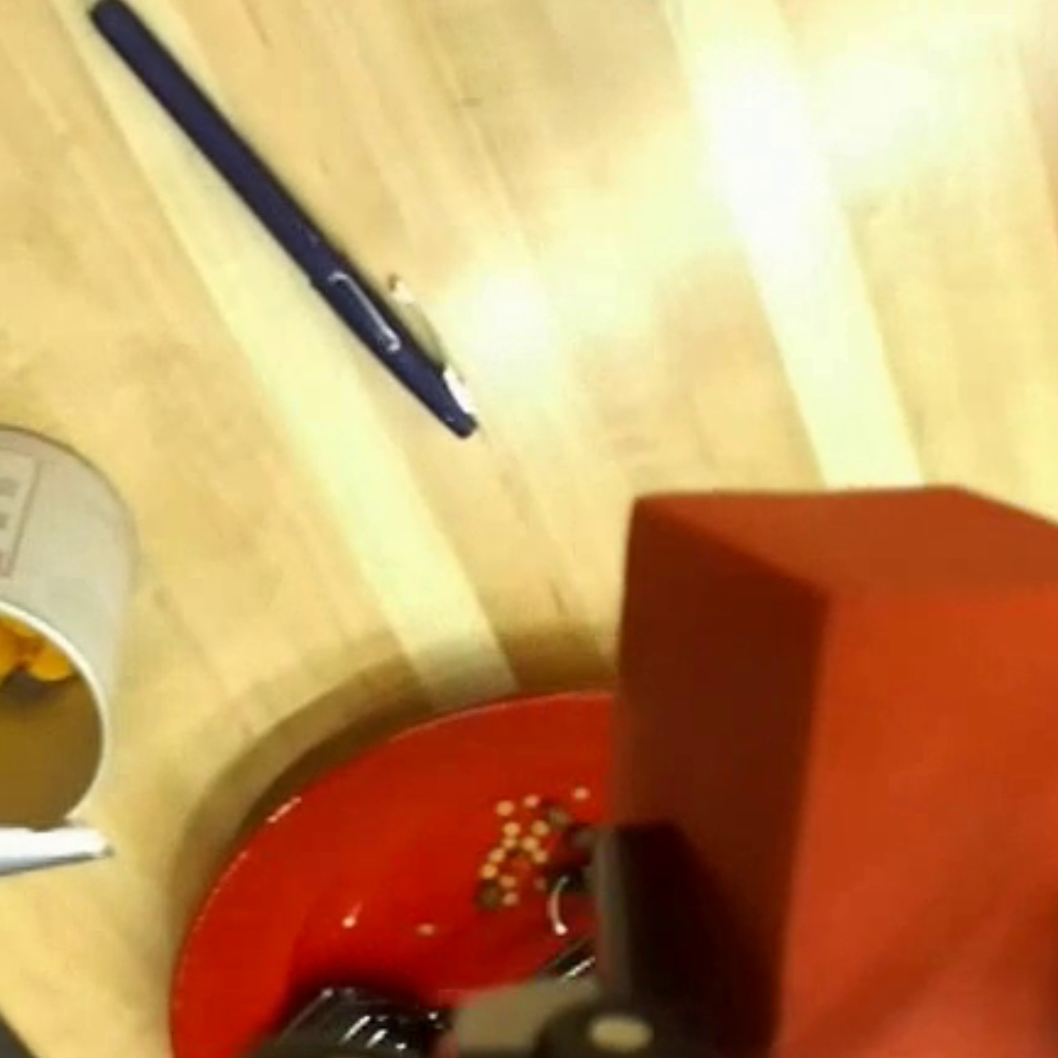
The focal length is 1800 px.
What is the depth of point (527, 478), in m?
0.506
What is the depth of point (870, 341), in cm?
49.4
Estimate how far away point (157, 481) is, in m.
0.492
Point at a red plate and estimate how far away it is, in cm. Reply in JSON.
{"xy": [353, 865], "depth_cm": 55.9}
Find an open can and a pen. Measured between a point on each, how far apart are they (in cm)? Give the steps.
Open can: at (15, 532), depth ≈ 43.6 cm
Pen: at (273, 202), depth ≈ 44.4 cm
Gap in the image plane ≈ 10.3 cm
Depth gap = 44.4 − 43.6 = 0.8 cm
Distance = √(gap in the image plane² + depth gap²) = √(10.3² + 0.8²) = 10.3 cm
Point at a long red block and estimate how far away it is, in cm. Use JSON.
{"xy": [944, 709], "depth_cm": 14.5}
